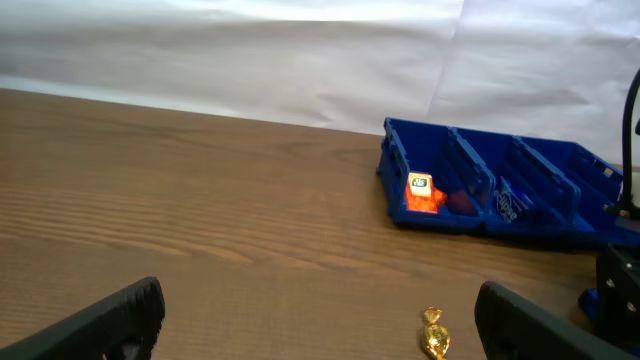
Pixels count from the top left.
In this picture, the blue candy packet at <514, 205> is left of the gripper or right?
right

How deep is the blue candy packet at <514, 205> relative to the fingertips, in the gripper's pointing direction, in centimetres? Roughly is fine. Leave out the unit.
30

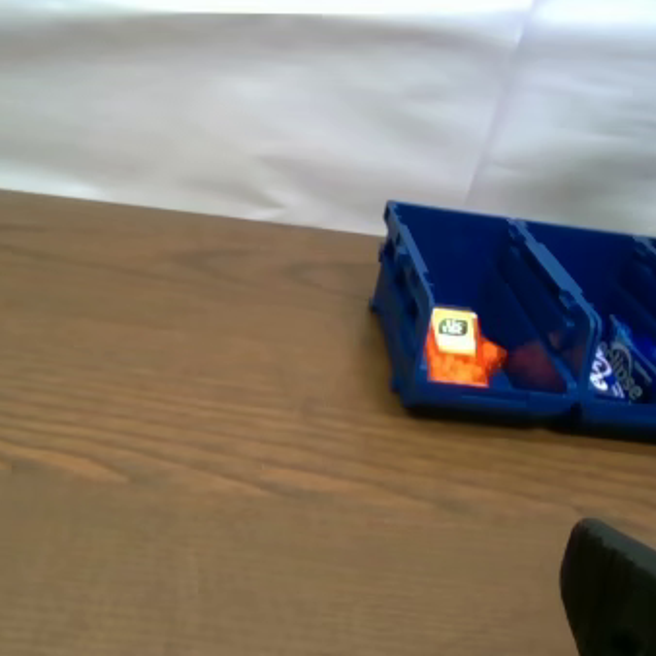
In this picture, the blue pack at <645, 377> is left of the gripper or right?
right

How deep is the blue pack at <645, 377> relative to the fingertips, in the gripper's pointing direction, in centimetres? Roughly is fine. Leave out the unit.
30

